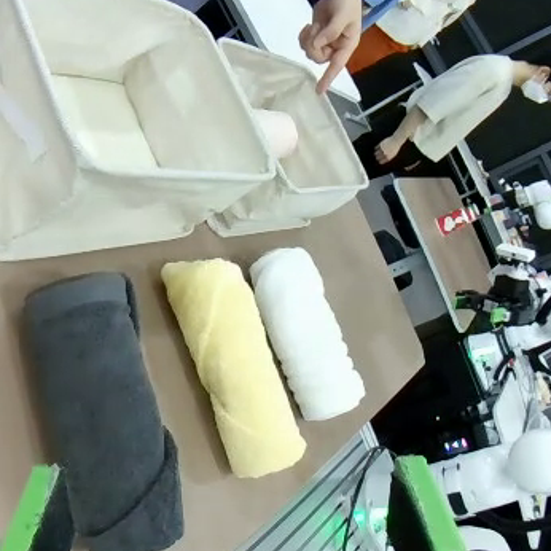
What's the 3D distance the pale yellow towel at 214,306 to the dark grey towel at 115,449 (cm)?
20.1 cm
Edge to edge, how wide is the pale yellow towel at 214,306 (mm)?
72 mm
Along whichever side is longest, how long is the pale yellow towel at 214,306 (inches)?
8.3 in
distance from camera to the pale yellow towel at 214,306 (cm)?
54.5 cm
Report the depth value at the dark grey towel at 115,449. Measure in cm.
38.3 cm
